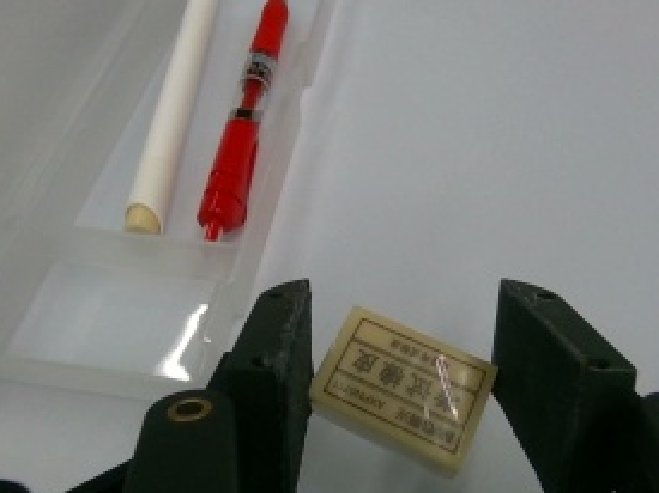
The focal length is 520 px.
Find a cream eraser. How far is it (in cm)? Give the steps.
Location: (398, 388)
Endpoints: (329, 353), (479, 424)
Apparent size = √((479 − 329)² + (424 − 353)²) = 166 px
Real size ≈ 3.0 cm
Distance = focal length × real size / apparent size = 520 × 3.0 / 166 = 9.4 cm
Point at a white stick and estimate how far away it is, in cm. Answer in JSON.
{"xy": [166, 135], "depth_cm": 18.6}
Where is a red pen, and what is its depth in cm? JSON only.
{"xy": [226, 192], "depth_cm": 16.5}
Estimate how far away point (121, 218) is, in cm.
18.1
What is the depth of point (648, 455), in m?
0.064
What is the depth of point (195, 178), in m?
0.190
